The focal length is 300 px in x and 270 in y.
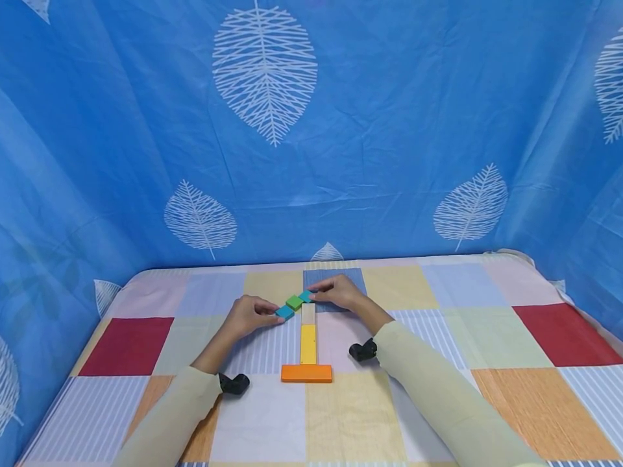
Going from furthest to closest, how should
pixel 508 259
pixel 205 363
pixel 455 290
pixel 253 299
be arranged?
pixel 508 259
pixel 455 290
pixel 253 299
pixel 205 363

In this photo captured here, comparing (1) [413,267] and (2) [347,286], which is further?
(1) [413,267]

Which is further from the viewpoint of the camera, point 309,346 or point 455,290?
point 455,290

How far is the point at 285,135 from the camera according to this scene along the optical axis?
56.0 centimetres

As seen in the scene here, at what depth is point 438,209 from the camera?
28.02 inches

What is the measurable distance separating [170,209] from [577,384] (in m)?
0.831

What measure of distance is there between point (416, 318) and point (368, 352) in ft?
0.537

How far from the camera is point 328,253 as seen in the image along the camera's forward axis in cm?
80.3

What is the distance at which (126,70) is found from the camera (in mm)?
463

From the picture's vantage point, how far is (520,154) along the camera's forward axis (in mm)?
630

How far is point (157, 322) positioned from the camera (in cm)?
64.9

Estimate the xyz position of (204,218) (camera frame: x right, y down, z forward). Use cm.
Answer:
(-24.8, -3.8, 68.8)

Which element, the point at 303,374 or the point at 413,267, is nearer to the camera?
the point at 303,374

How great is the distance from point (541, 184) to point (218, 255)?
761 mm

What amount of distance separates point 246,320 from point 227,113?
421 mm

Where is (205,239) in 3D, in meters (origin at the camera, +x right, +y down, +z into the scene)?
(-0.262, 0.017, 0.735)

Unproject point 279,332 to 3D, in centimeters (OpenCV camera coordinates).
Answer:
(-6.6, 22.8, 62.2)

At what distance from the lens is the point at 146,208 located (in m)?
0.655

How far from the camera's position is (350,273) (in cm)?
75.8

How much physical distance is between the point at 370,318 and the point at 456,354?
17.6 cm

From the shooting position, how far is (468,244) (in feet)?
2.604

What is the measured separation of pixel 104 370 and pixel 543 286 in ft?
3.029

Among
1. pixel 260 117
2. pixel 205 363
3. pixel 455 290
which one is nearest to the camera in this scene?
pixel 205 363
